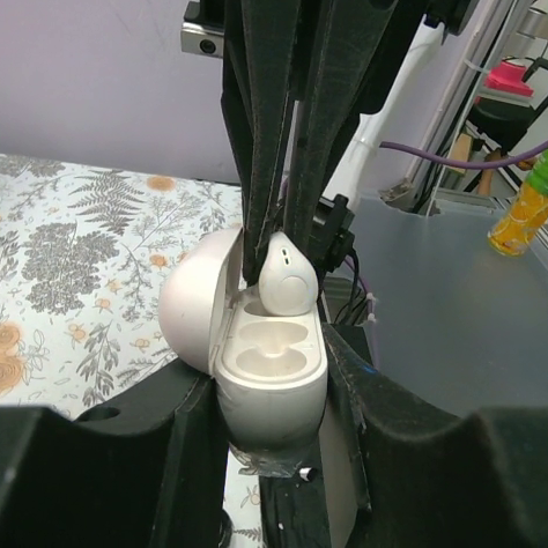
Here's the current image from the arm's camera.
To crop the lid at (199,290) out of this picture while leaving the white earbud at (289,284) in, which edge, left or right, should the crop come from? left
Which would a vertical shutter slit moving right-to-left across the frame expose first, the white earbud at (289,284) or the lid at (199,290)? the white earbud
